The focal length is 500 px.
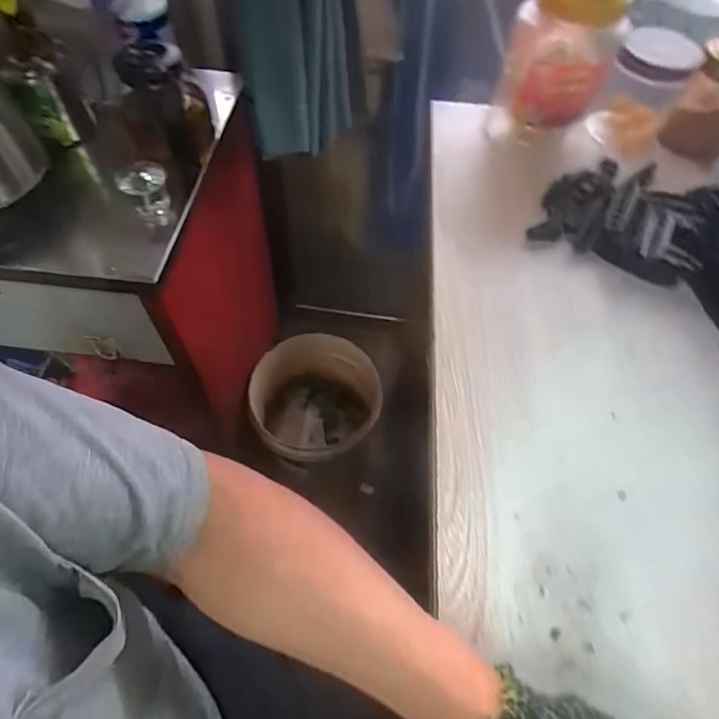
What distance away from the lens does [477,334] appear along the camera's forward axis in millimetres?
463

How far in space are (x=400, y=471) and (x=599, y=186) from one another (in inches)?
30.50

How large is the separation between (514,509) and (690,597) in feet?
0.41

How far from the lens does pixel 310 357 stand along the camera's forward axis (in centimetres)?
108.0

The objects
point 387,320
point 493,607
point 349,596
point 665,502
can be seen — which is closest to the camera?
point 349,596

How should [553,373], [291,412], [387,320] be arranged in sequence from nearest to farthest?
[553,373]
[291,412]
[387,320]

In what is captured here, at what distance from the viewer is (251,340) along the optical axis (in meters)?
1.00

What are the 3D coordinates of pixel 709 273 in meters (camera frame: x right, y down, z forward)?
(0.321, -0.079, 0.456)

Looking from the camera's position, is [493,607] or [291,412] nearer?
[493,607]

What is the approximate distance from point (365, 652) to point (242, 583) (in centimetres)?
8.2

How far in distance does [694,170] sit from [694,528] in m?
0.44

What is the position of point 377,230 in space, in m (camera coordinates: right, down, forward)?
(0.046, -0.328, 1.257)

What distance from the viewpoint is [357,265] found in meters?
1.34

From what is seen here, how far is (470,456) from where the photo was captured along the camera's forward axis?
15.45 inches

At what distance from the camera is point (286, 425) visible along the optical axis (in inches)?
45.48

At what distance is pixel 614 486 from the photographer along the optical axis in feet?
1.25

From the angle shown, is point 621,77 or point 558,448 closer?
point 558,448

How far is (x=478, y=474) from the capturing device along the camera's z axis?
1.258 ft

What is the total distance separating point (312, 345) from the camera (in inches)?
41.52

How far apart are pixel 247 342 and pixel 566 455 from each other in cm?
73.1

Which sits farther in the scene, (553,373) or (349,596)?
(553,373)

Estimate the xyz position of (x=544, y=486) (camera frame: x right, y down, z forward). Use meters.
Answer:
(0.139, 0.095, 0.377)

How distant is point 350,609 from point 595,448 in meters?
0.23
